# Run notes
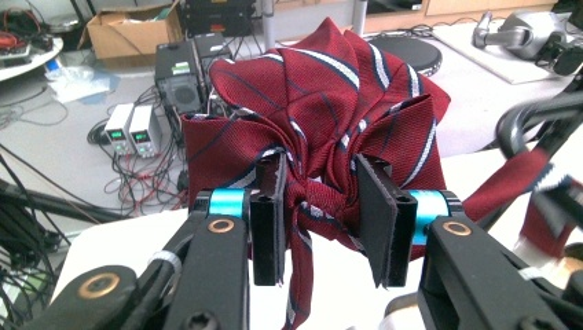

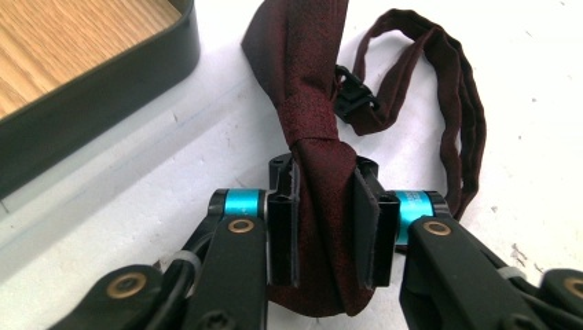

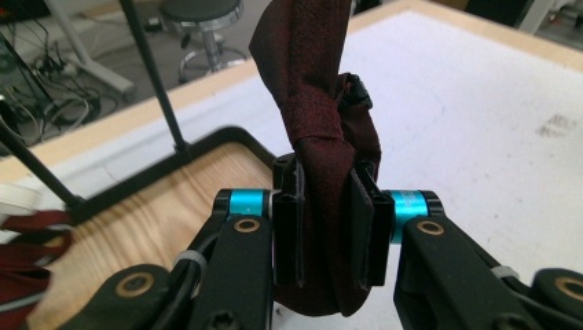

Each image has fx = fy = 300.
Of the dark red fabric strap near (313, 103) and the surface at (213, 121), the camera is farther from the surface at (213, 121).
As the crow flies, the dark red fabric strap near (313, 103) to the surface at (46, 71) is 1979mm.
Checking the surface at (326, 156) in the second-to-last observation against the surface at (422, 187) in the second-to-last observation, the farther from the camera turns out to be the surface at (422, 187) in the second-to-last observation.
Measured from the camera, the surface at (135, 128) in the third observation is 346mm away.
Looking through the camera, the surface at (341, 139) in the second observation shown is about 131mm away.
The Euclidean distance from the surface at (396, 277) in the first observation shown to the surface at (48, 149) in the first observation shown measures 1806mm.
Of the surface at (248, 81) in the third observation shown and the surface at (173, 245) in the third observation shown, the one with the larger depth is the surface at (248, 81) in the third observation shown.
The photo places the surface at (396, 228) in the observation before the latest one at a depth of 71mm.
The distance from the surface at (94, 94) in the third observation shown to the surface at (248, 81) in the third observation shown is 1403mm.
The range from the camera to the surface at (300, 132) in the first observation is 101mm.
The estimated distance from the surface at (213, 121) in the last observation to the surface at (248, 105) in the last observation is 45mm.
